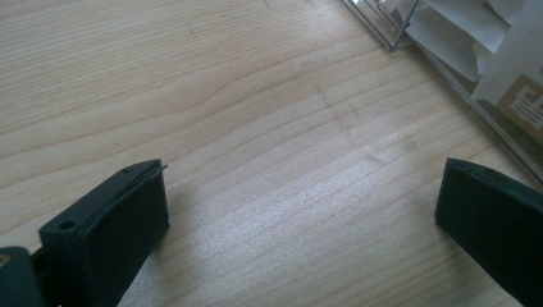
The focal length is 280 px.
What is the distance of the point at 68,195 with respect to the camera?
0.350ft

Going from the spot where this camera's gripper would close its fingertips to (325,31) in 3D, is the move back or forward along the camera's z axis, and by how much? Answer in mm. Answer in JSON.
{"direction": "forward", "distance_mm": 29}

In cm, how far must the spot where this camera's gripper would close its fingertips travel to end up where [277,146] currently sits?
1.3

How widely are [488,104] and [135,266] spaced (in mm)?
147

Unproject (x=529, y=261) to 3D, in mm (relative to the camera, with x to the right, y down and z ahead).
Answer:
(59, 25, 63)

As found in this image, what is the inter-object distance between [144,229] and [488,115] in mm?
141

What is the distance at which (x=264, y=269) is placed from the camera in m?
0.10

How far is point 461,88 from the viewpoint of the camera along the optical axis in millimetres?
124

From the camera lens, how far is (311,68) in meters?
0.13

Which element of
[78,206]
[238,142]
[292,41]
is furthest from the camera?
[292,41]

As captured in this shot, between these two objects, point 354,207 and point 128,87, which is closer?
point 354,207

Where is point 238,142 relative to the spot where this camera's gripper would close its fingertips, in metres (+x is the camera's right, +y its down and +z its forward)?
(-0.023, -0.012, 0.003)

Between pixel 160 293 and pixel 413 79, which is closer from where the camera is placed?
pixel 160 293

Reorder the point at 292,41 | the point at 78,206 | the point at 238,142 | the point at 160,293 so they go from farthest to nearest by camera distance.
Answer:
the point at 292,41, the point at 238,142, the point at 160,293, the point at 78,206

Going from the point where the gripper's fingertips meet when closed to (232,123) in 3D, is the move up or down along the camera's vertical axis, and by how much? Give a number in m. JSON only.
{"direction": "up", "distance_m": 0.021}

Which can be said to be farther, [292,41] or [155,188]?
[292,41]

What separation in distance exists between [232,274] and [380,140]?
0.261 ft

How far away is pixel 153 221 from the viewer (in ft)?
0.25

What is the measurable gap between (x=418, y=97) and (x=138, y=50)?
0.443ft

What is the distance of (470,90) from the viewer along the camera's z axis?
0.403ft

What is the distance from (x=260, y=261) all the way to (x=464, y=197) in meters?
0.07

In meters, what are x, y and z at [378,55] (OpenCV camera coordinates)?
(0.053, -0.048, 0.136)

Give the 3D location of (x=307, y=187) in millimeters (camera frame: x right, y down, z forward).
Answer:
(14, 13, 109)

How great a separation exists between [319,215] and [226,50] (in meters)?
0.09

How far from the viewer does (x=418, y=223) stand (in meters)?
0.10

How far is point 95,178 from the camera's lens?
10.9 centimetres

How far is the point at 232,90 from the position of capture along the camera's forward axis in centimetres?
12.7
